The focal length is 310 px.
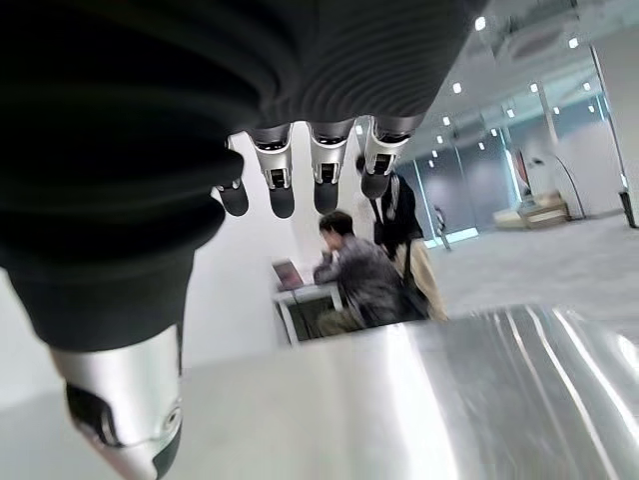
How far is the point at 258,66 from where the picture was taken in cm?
5.9

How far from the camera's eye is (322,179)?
180mm

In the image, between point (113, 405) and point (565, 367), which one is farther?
point (565, 367)

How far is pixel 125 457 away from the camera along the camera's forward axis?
0.247 feet

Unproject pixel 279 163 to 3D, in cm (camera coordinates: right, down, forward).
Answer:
(-1.2, -4.7, 16.5)

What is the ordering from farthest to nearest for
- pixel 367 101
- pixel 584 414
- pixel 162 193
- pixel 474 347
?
pixel 474 347, pixel 584 414, pixel 367 101, pixel 162 193

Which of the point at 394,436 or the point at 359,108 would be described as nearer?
the point at 359,108

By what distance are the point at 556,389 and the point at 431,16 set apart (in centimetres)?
35.4

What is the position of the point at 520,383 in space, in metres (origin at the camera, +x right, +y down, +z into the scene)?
(0.217, 0.128, 0.310)

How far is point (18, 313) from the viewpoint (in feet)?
2.642

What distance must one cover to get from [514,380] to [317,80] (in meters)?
0.366

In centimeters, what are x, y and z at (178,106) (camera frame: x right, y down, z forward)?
(-2.0, -2.4, 5.1)

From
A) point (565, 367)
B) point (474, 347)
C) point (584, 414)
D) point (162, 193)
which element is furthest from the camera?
point (474, 347)

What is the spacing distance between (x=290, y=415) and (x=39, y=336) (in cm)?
35.0

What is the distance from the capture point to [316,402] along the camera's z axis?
38.0 cm

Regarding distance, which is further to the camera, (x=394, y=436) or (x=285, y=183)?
(x=394, y=436)

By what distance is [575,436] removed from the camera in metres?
0.228

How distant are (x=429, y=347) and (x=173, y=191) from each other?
46.7 cm

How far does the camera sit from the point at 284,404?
0.395 m

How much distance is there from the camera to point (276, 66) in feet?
0.202

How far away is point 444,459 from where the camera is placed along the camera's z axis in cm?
24.2

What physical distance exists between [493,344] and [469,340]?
3.2cm

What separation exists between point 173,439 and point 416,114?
0.116m
